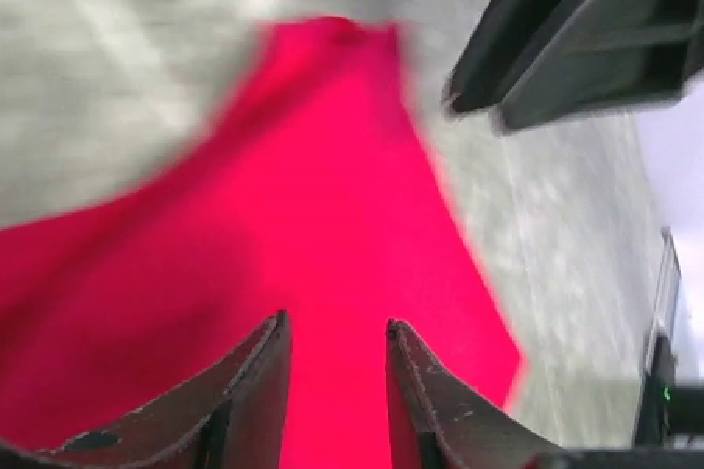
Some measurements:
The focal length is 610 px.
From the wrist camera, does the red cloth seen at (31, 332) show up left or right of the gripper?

Should be left.

